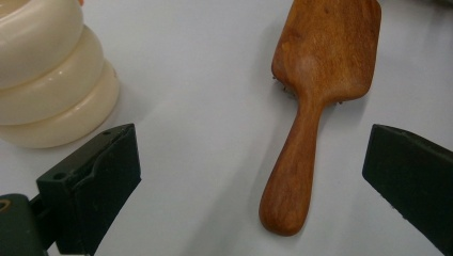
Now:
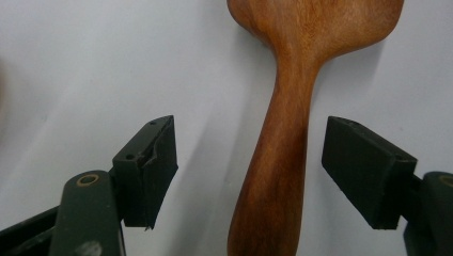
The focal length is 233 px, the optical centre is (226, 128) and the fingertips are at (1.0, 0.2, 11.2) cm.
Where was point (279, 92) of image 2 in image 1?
[299, 115]
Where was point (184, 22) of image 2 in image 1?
[239, 78]
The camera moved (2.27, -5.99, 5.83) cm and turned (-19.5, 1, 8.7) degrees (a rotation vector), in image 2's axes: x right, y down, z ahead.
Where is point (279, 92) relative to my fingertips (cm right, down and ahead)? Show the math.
In image 1: (299, 115)
Lens distortion: small
With the camera's turn undone = (299, 115) rotated by (19.5, -1, -8.7) degrees = (291, 19)
Parallax in y = 19 − 92 = -73 px
Pixels from centre = 19 − 128 = -109 px
Depth = (focal length × move down − pixels from centre × move ahead) / parallax = (233 × (-5.99) − (-109) × 5.83) / (-73) = (-1395.67 − (-635.47)) / (-73) = -760.2 / (-73) = 10.4 cm
Right of the camera = (x − centre x) × depth / focal length = (279 − 226) × 10.4 / 233 = 2.4 cm
Down from the camera = (y − centre y) × depth / focal length = (92 − 128) × 10.4 / 233 = -1.6 cm
Offset = (right, down, depth) − fingertips = (2.4, -1.6, 10.4) − (1.0, 0.2, 11.2) = (1.4, -1.8, -0.8) cm
Between the fingers? no
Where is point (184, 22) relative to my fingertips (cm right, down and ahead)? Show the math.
In image 1: (239, 78)
Lens distortion: small
With the camera's turn undone = (239, 78) rotated by (19.5, -1, -8.7) degrees = (221, -16)
Parallax in y = -16 − 22 = -38 px
Pixels from centre = -16 − 128 = -144 px
Depth = (focal length × move down − pixels from centre × move ahead) / parallax = (233 × (-5.99) − (-144) × 5.83) / (-38) = (-1395.67 − (-839.52)) / (-38) = -556.15 / (-38) = 14.6 cm
Right of the camera = (x − centre x) × depth / focal length = (184 − 226) × 14.6 / 233 = -2.6 cm
Down from the camera = (y − centre y) × depth / focal length = (22 − 128) × 14.6 / 233 = -6.6 cm
Offset = (right, down, depth) − fingertips = (-2.6, -6.6, 14.6) − (1.0, 0.2, 11.2) = (-3.6, -6.8, 3.4) cm
Between the fingers? no
